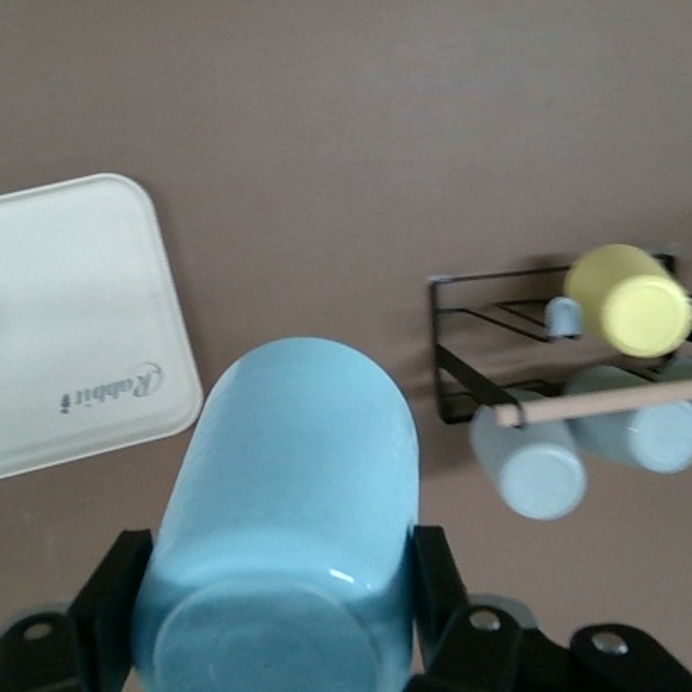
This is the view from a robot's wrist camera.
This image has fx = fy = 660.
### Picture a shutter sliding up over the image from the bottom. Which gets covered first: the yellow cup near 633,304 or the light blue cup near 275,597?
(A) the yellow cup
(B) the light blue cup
B

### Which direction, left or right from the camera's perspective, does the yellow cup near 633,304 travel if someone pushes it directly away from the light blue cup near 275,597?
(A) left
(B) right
B

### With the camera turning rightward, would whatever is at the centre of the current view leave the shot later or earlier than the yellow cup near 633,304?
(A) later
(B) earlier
B

